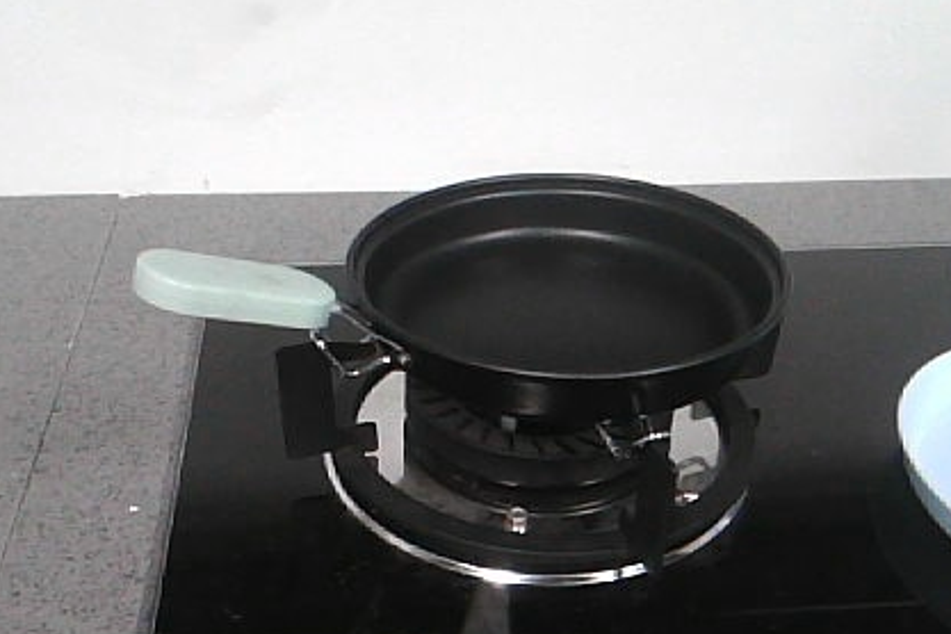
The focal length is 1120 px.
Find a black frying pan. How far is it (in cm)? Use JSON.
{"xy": [564, 299], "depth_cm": 46.3}
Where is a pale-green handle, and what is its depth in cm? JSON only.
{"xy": [188, 283], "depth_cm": 34.0}
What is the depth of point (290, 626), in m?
0.39
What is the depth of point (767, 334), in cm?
37.8
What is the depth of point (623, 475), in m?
0.42
